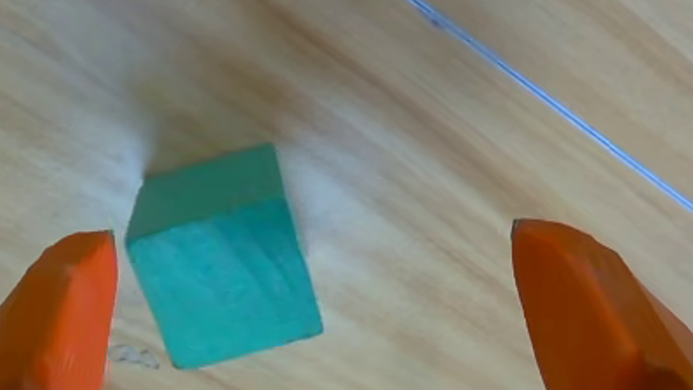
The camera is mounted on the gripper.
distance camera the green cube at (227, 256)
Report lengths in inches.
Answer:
That's 6 in.
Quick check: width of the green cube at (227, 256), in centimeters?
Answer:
Close to 4 cm.
